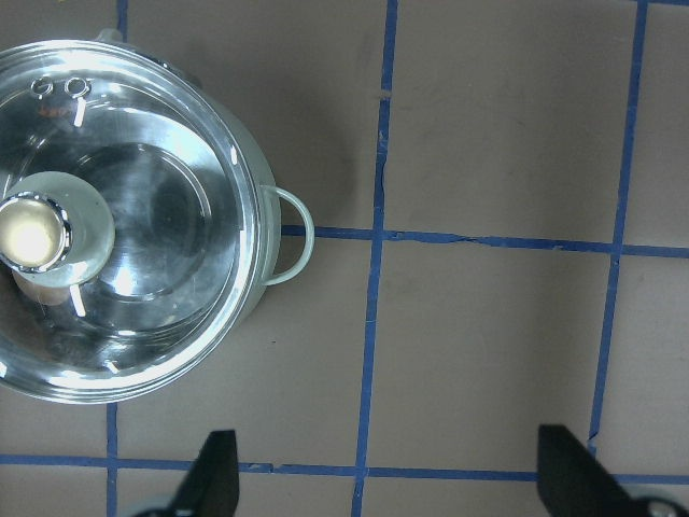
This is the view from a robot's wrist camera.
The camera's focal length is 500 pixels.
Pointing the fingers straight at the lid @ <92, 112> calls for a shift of 8.2 inches to the left and 5.9 inches up.
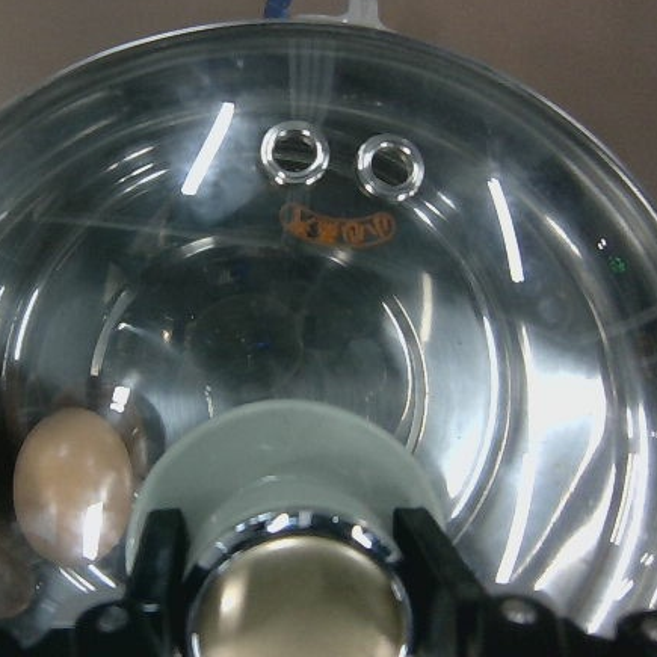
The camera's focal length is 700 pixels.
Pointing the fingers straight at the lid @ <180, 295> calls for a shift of 1.4 inches to the left and 1.9 inches up.
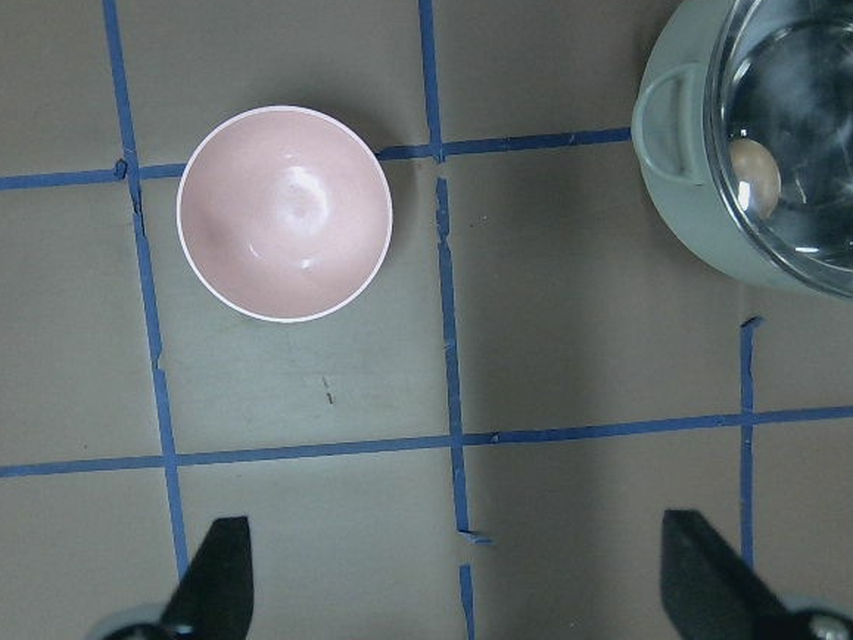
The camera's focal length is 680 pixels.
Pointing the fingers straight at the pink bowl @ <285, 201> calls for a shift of 4.0 inches to the left and 3.4 inches up.
